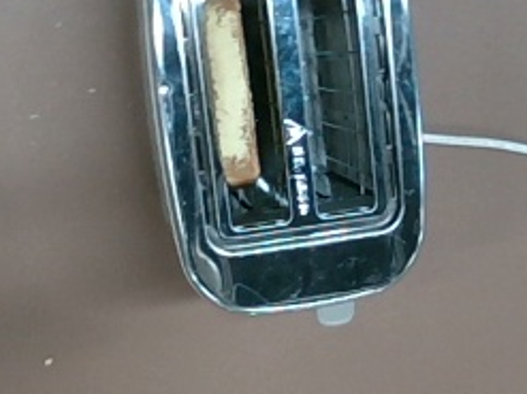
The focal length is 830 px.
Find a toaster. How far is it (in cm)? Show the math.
Position in the image: (284, 263)
Edges: (153, 111), (416, 81)
Size in the image = sqrt((416 - 153)^2 + (111 - 81)^2) = 265 px
True size ≈ 15.2 cm
Distance = focal length * true size / size in the image = 830 * 15.2 / 265 = 47.6 cm
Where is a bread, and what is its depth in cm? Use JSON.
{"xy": [222, 92], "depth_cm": 46.6}
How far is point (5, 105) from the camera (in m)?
0.620
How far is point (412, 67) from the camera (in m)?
0.478
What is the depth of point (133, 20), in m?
0.625
